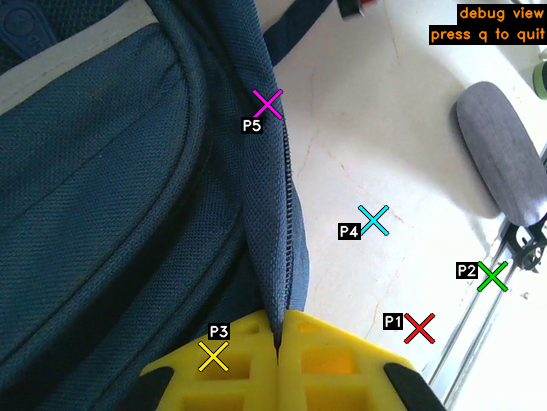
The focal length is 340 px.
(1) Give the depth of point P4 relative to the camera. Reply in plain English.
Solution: Looks like 0.297 m.
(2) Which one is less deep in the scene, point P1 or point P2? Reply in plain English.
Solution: Closer: point P1
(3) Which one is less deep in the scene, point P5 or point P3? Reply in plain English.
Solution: Looks like point P3.
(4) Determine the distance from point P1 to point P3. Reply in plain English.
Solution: roughly 0.298 m
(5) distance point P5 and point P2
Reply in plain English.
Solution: Just about 0.373 m.
